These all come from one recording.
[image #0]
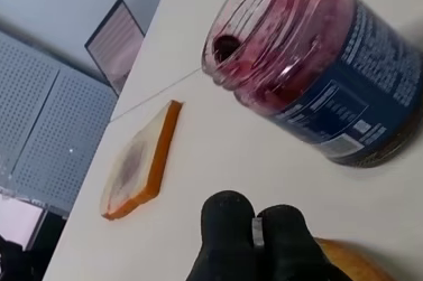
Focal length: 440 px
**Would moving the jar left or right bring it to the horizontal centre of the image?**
Left

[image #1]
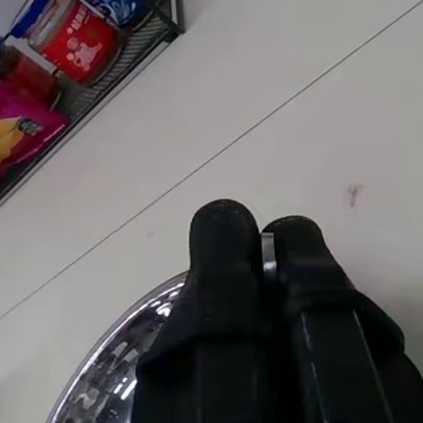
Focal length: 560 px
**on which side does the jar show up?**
Left

